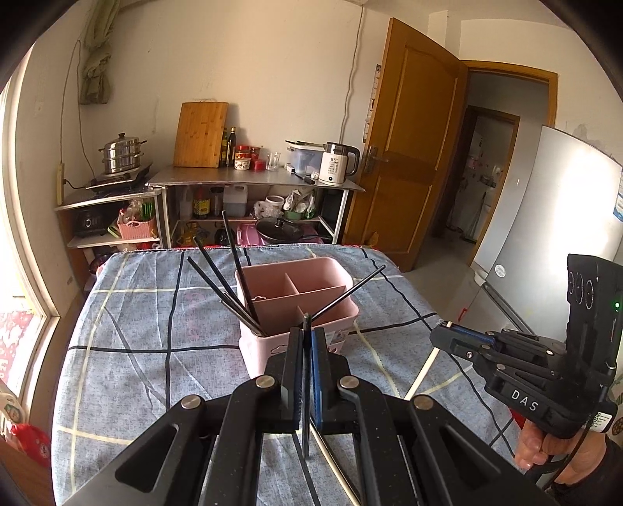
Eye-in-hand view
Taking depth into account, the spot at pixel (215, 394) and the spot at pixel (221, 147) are 147 cm apart.
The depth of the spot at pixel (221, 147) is 131 cm.
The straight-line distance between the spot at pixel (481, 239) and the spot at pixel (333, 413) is 312 cm.
